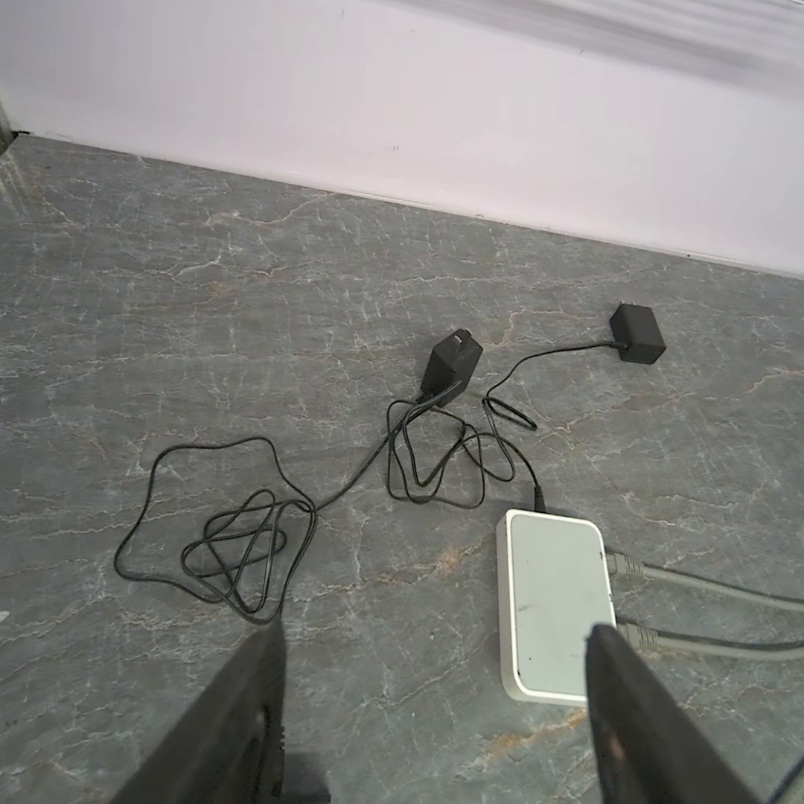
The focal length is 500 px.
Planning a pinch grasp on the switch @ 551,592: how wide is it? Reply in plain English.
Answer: The breadth of the switch @ 551,592 is about 3 in.
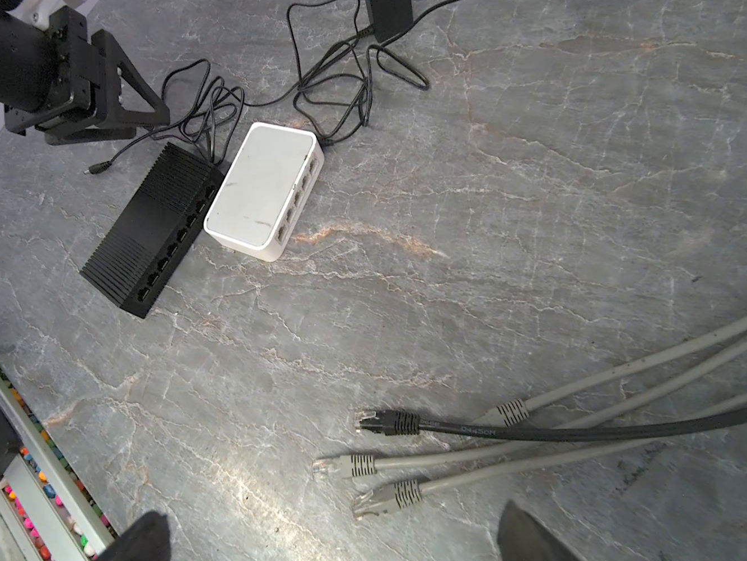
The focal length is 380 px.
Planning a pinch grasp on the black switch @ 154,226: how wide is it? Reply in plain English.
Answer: The breadth of the black switch @ 154,226 is about 3 in.
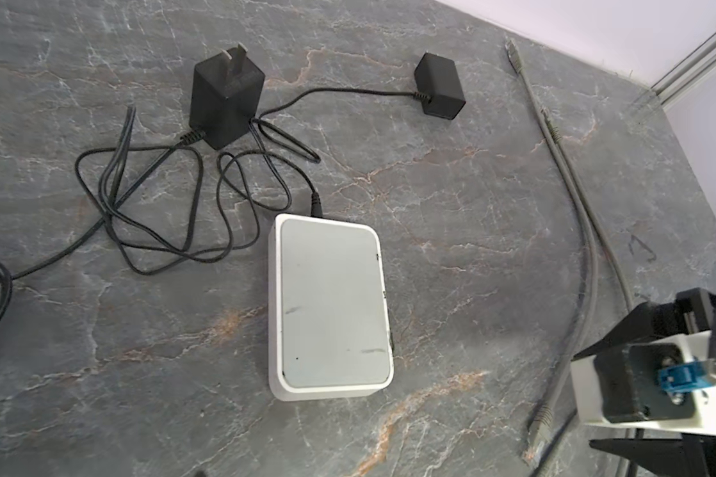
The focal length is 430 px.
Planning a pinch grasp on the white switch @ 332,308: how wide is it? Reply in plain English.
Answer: The breadth of the white switch @ 332,308 is about 3 in.
